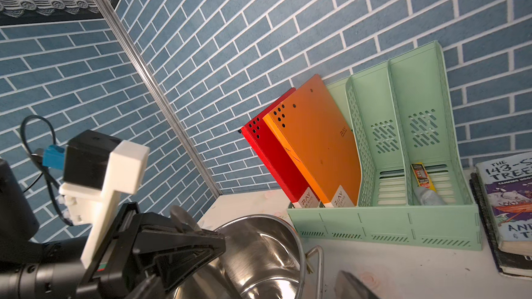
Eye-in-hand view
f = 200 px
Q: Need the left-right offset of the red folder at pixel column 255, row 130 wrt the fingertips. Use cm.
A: 2.3 cm to the right
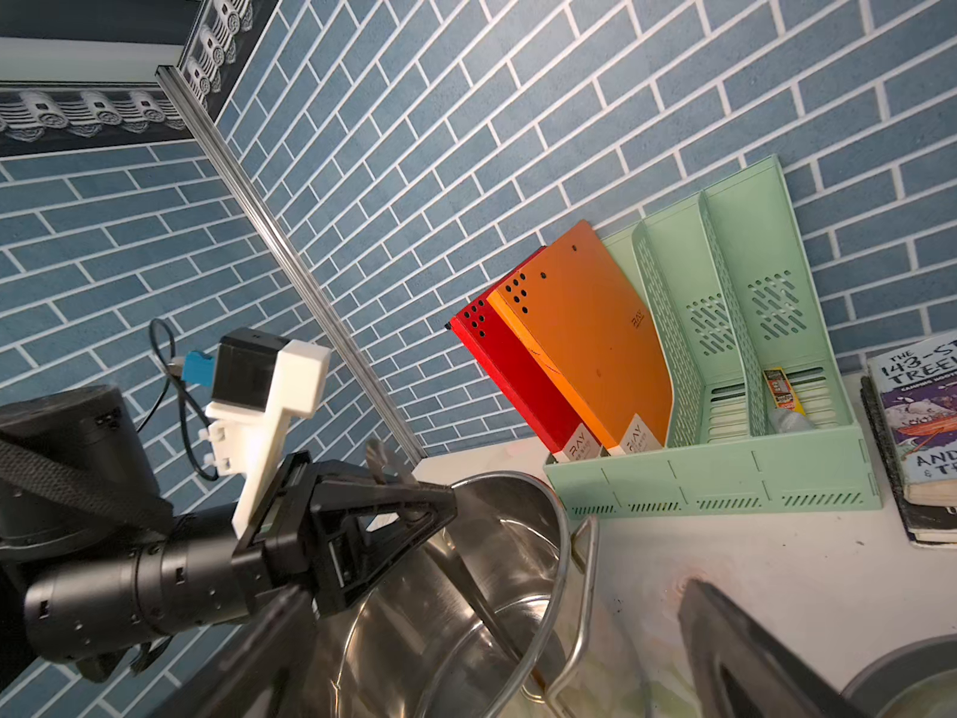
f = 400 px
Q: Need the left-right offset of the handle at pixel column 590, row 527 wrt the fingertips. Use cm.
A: 7.2 cm to the right
